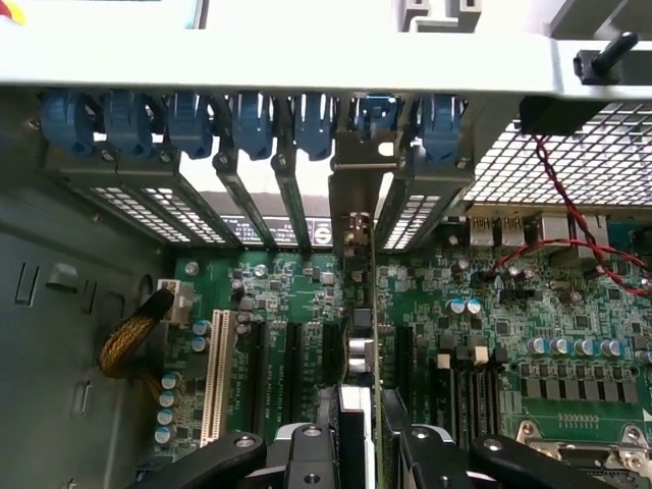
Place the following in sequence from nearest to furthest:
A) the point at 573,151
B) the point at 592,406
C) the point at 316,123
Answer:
the point at 316,123 < the point at 573,151 < the point at 592,406

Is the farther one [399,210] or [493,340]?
[493,340]

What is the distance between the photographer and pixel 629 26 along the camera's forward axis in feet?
0.96

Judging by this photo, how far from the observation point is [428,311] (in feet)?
0.76

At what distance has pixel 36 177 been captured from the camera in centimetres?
13.8

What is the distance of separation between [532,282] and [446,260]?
0.05 meters

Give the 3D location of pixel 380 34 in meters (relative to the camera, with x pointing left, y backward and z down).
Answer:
(-0.014, -0.100, -0.054)

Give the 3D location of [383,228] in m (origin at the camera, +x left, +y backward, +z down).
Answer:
(-0.028, -0.192, -0.010)

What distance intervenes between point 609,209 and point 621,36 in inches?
5.94

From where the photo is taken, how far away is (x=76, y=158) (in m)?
0.14

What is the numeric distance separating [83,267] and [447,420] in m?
0.19

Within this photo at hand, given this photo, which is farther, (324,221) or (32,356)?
(324,221)

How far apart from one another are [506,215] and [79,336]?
0.22 meters

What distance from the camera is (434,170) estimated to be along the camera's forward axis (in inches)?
5.36

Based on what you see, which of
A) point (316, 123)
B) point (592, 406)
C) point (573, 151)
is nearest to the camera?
point (316, 123)

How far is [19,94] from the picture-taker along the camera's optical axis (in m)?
0.12

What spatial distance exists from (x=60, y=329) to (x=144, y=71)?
0.359 ft

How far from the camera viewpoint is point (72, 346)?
161mm

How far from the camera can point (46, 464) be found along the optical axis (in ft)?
0.48

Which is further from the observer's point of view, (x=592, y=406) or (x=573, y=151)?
(x=592, y=406)

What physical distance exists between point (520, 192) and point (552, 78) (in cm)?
10.9

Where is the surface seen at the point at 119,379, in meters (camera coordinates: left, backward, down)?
(0.102, -0.197, 0.064)

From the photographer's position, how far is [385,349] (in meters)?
0.23
